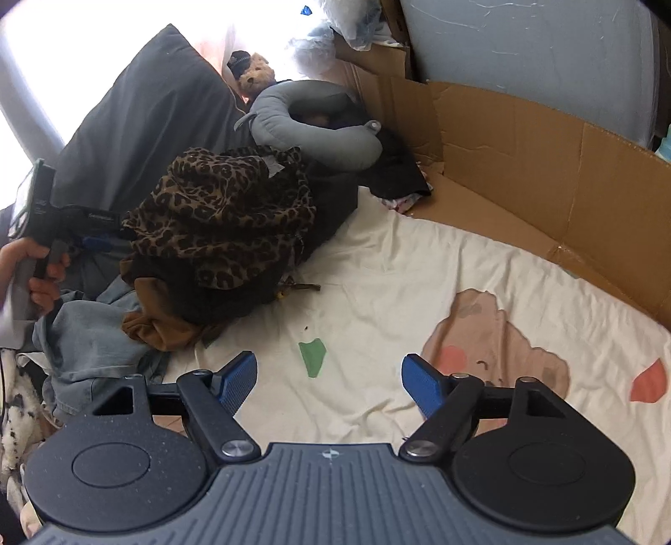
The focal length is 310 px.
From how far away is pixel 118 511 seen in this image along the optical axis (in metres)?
0.033

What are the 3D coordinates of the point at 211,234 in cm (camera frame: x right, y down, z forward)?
(-15.8, -6.7, 38.8)

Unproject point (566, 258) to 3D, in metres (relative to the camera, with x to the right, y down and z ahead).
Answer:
(0.362, -0.043, 0.389)

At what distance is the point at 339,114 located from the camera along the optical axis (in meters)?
0.617

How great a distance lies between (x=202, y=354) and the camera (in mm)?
467

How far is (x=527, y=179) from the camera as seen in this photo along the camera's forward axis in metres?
0.408

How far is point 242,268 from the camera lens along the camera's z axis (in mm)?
400

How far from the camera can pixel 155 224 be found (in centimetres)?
38.7

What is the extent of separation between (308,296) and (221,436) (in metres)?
0.420

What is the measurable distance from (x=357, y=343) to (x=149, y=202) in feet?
1.138

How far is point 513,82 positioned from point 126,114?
690mm

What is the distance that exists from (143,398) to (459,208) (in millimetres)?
566

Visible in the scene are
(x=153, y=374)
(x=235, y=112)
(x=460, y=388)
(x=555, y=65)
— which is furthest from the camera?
(x=235, y=112)

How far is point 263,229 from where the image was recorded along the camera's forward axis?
1.345ft

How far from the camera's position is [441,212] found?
0.538m

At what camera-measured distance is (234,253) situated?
0.396m

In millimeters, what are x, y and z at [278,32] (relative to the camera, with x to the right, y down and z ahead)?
(-122, -572, 534)

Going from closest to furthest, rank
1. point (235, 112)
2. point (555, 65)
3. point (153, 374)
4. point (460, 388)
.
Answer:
point (460, 388)
point (555, 65)
point (153, 374)
point (235, 112)

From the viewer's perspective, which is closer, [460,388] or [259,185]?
[460,388]

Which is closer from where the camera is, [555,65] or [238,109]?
[555,65]

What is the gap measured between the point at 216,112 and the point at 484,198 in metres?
0.547

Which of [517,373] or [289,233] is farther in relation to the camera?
[289,233]

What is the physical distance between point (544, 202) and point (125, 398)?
534mm
